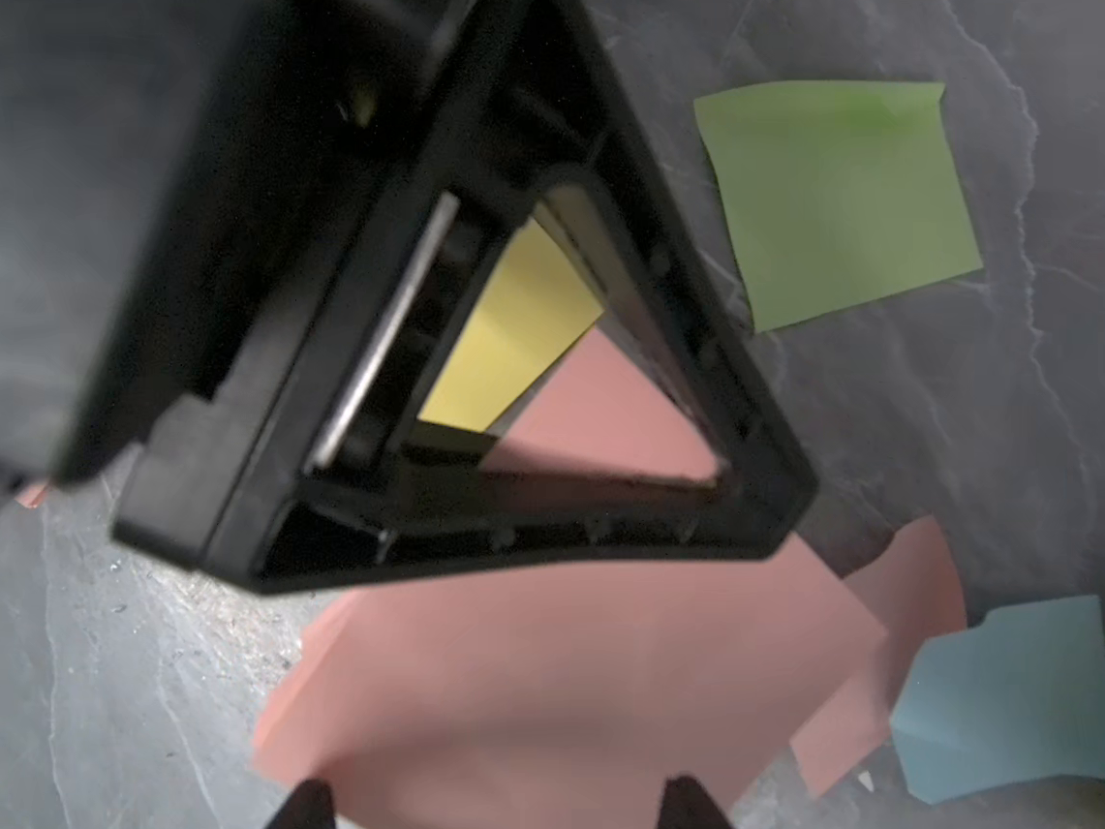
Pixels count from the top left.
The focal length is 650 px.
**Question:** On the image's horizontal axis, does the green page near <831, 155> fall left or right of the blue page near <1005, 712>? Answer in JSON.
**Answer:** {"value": "left"}

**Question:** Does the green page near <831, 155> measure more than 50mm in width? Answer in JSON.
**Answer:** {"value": true}

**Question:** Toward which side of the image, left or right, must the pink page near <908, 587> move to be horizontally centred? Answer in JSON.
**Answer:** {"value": "left"}

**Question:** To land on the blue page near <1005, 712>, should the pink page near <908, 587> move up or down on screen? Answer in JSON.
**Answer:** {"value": "down"}

